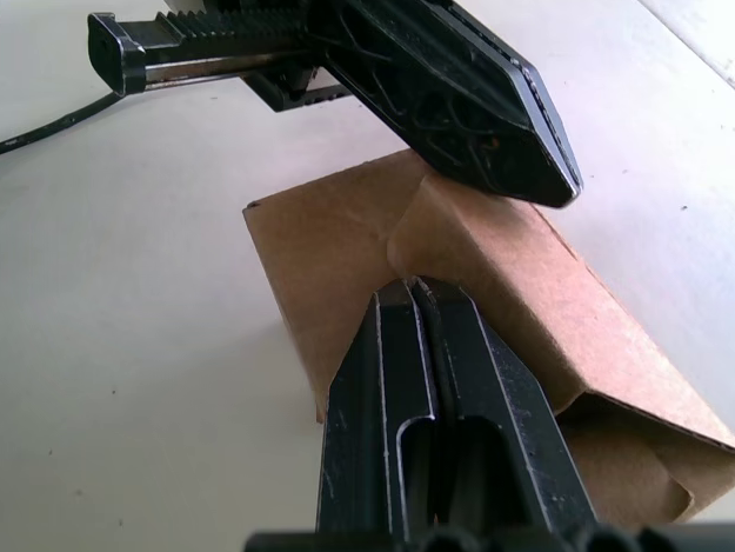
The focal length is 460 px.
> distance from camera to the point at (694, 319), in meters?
I'd say 0.163 m.
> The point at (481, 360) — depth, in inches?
It's about 2.8 in away.
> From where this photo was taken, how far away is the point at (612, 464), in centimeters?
Maybe 8.3 cm.
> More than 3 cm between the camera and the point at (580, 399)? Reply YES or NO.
YES
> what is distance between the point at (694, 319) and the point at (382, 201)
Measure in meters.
It comes to 0.129 m.
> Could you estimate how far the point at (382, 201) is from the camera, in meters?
The point at (382, 201) sits about 0.117 m away.
